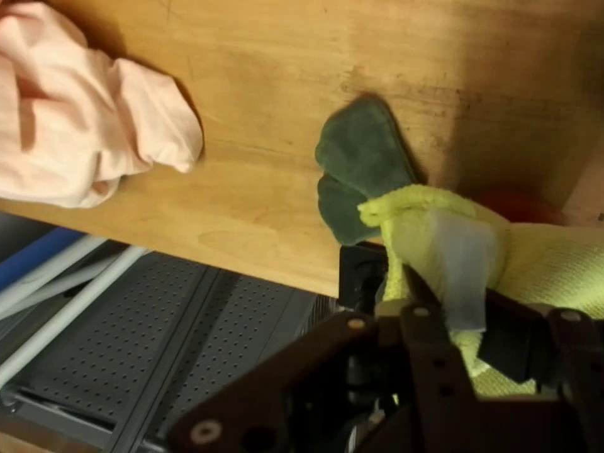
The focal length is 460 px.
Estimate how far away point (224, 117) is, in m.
0.338
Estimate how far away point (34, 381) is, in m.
0.941
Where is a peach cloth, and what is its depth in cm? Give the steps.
Location: (72, 119)
Edges: (74, 25), (74, 207)
Size in the image = 207 − 25 = 182 px
Actual size ≈ 13.2 cm
Distance = focal length × actual size / size in the image = 460 × 13.2 / 182 = 33.4 cm
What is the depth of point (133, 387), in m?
0.943
